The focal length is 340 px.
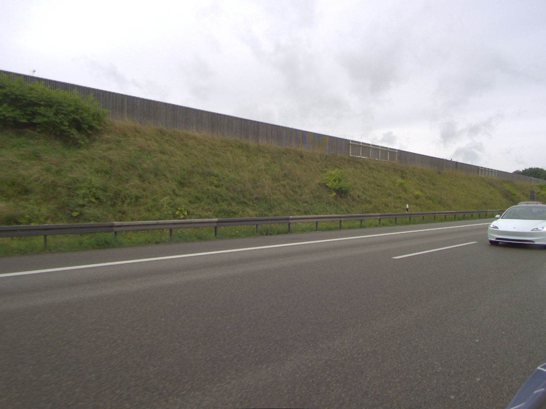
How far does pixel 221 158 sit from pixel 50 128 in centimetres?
1004

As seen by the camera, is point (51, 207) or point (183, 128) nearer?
point (51, 207)

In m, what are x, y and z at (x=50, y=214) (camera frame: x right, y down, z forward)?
(-8.47, 0.36, 12.97)

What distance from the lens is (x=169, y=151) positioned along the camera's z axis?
2158cm

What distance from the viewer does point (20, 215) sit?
12890mm

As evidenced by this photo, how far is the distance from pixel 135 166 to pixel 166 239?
729 centimetres

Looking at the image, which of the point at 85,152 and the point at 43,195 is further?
the point at 85,152

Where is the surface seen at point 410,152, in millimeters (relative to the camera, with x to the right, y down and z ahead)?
(19780, -7184, 48412)

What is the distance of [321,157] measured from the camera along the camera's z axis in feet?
110

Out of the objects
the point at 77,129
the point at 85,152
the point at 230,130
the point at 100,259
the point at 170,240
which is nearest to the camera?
the point at 100,259

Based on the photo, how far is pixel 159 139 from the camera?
72.8 ft

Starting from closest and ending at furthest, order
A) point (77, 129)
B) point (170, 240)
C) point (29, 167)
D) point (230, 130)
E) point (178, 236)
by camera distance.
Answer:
point (170, 240), point (178, 236), point (29, 167), point (77, 129), point (230, 130)

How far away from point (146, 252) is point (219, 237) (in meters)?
4.93

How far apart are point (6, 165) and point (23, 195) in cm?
193

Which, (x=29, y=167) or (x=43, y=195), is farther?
(x=29, y=167)

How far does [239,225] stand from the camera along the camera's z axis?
51.7 ft

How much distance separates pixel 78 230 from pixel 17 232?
60.4 inches

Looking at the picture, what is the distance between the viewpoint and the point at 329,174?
28480 millimetres

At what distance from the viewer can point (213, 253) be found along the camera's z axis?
31.6 feet

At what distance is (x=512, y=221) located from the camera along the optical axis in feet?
38.7

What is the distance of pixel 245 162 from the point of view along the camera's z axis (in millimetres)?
24984

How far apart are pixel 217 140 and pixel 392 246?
1853cm

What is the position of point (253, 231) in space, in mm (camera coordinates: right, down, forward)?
(-918, 1225, 16029)
